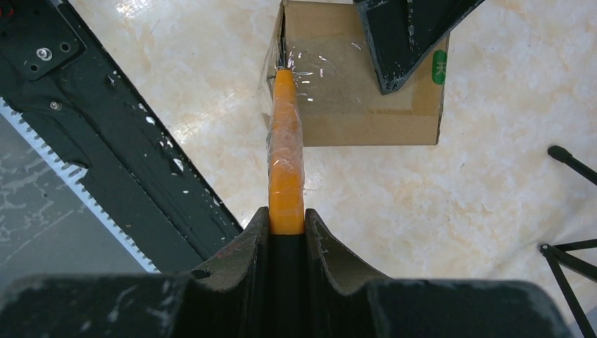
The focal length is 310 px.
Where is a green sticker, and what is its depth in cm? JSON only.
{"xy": [440, 56], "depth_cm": 21.0}
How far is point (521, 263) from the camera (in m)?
0.485
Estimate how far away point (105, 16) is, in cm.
33.2
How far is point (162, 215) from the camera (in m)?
0.380
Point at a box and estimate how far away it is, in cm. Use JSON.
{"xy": [351, 116], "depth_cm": 21.0}
